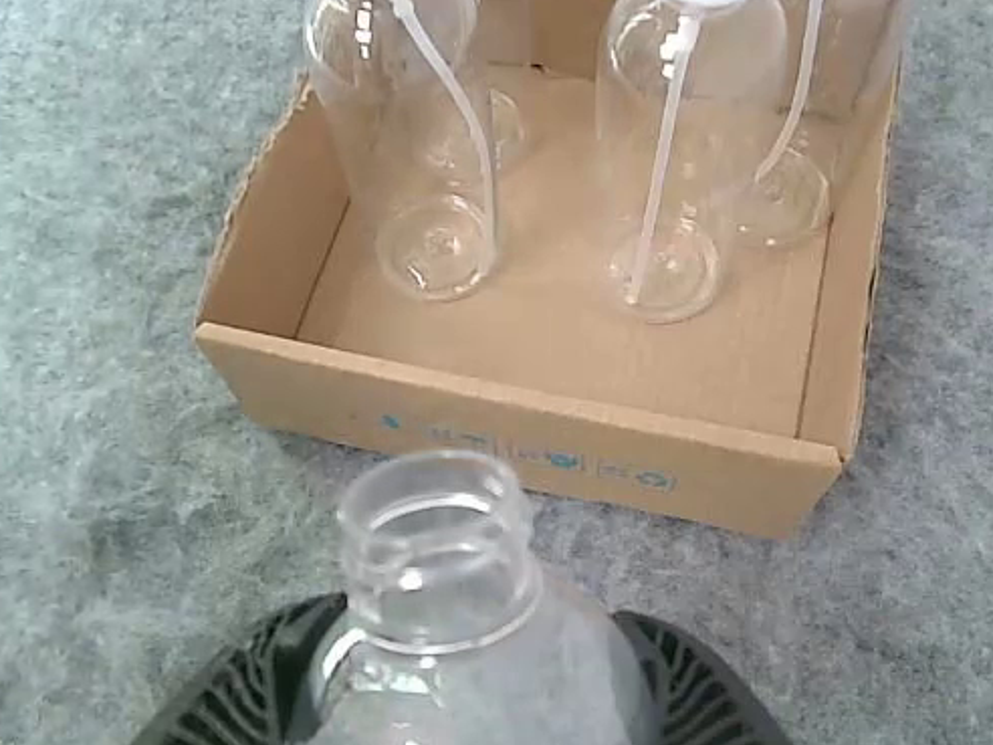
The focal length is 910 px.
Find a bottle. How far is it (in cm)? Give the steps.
Location: (475, 711)
Opposite edges: (295, 707), (648, 707)
Apparent span = 648 − 295 = 353 px
True span ≈ 4.4 cm
Distance = focal length × true span ÷ apparent span = 910 × 4.4 ÷ 353 = 11.3 cm
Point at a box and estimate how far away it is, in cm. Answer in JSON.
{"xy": [489, 362], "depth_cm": 27.8}
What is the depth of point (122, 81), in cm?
33.8
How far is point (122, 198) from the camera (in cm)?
31.5
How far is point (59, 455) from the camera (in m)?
0.28
